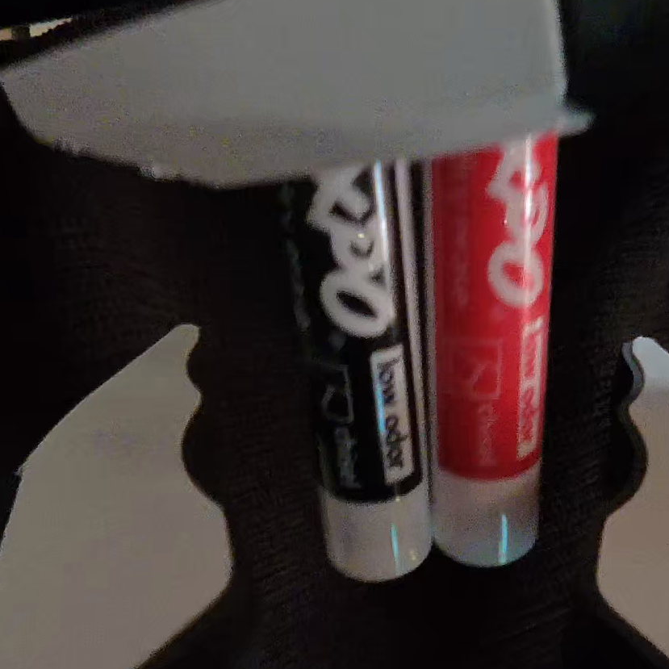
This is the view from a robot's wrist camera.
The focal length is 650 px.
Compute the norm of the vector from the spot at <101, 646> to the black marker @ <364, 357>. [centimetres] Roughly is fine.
Approx. 4 centimetres
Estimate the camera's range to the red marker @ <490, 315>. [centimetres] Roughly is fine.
Approx. 8 centimetres
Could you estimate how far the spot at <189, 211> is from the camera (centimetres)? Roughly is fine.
Approx. 25 centimetres
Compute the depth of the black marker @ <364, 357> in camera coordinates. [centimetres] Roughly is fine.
Approx. 9 centimetres
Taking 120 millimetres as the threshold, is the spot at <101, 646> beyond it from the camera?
No
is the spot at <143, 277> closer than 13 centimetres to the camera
No
